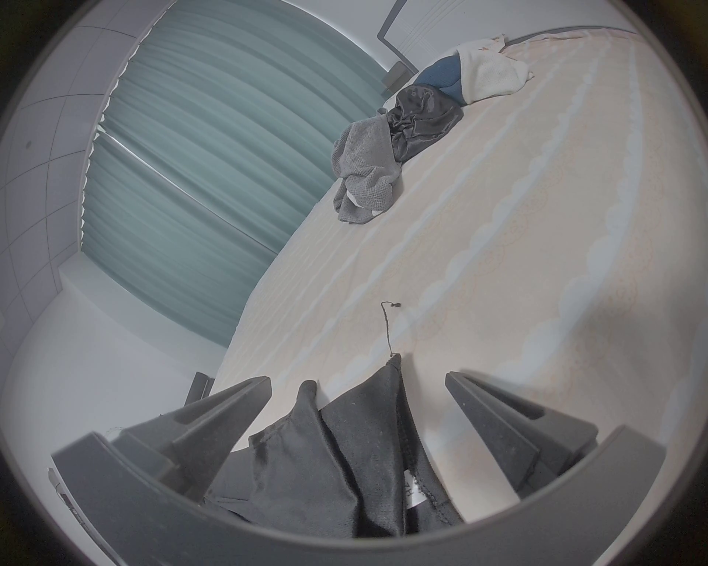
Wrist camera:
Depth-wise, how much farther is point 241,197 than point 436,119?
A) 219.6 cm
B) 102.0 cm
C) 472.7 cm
B)
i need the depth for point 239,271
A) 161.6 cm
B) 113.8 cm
A)
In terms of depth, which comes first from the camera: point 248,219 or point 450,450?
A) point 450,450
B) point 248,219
A)
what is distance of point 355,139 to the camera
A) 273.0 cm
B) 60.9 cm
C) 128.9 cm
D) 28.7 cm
D)
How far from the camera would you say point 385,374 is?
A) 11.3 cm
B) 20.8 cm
A)
